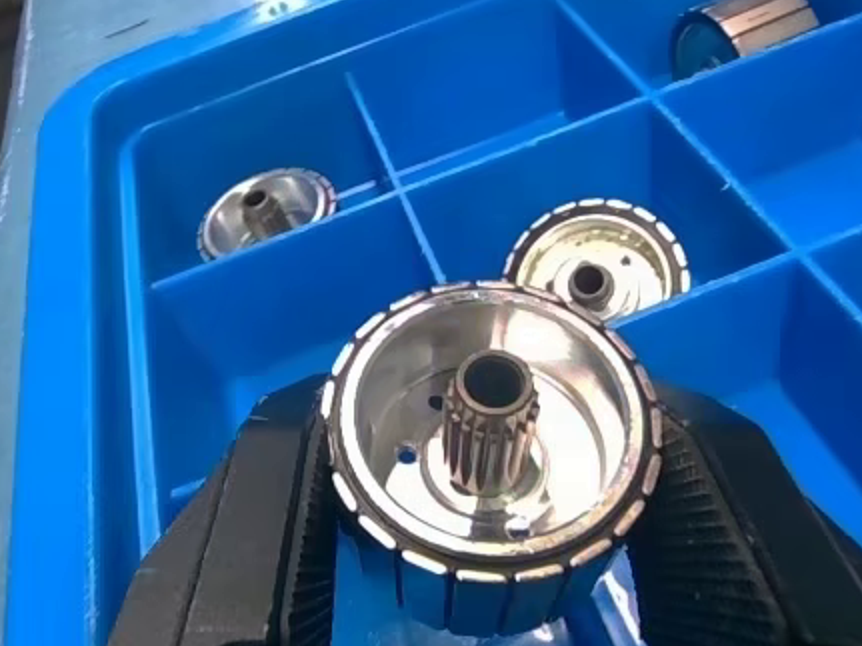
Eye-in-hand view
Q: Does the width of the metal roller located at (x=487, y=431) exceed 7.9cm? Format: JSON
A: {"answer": false}
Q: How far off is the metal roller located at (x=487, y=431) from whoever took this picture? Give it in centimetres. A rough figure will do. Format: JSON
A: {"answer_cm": 8}
